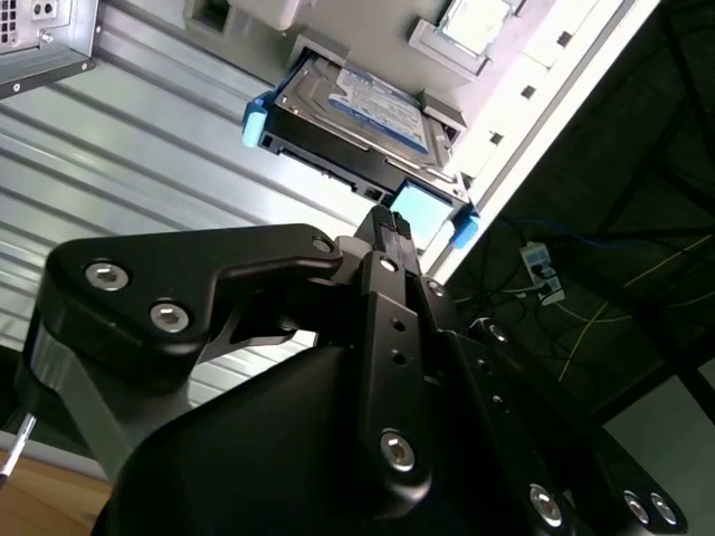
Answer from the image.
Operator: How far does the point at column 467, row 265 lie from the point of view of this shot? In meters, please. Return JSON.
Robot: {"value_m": 1.372}
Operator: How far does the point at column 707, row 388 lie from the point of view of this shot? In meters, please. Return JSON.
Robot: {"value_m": 1.167}
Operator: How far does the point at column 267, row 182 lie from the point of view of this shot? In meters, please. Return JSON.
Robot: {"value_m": 0.378}
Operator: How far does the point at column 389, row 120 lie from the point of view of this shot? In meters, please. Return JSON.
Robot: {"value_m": 0.245}
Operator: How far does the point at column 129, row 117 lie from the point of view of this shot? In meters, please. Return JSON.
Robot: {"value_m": 0.352}
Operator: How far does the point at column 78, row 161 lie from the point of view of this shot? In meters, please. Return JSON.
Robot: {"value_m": 0.376}
